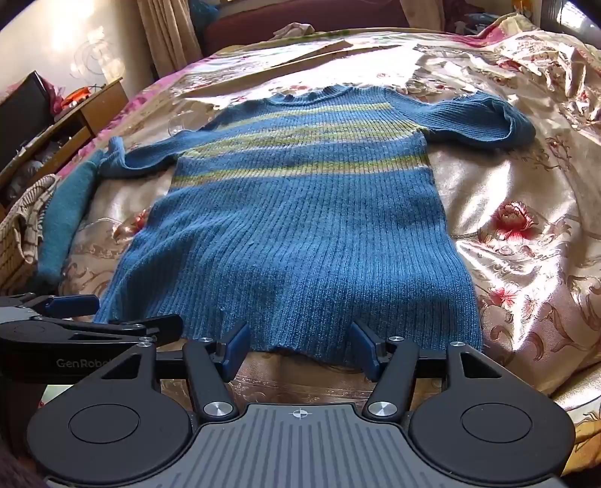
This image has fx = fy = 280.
Please compute the straight-line distance between the wooden side cabinet at (94,108) and the shiny floral bedspread at (525,244).
176.8 cm
What's the depth of the wooden side cabinet at (94,108) in this frame?
104.8 cm
What's the z-distance of the surface at (301,68) from the camera?
61.5 cm
Is the surface at (74,134) further away from the camera than the shiny floral bedspread at (525,244)? Yes or no?
yes
As seen in the photo, which lies farther from the camera: the surface at (237,206) or the surface at (362,284)?
the surface at (237,206)
Give me the depth of the surface at (416,234).
22.2 cm
Tell me the distance from the viewpoint to the surface at (283,351).
17.1 cm
Along the viewing direction, how far away is the surface at (371,124)?
33.3 cm
